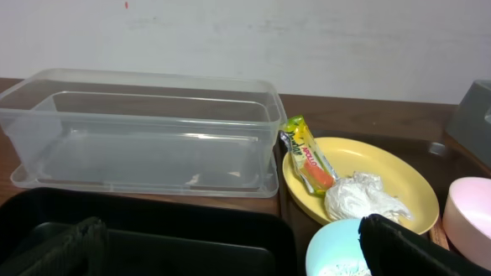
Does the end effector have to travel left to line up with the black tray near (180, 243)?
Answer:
Yes.
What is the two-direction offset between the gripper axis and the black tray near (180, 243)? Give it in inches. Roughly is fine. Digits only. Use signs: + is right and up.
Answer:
-2, -6
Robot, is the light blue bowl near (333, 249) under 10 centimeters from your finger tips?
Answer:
No.
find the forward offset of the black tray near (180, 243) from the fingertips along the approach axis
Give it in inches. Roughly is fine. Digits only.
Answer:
5
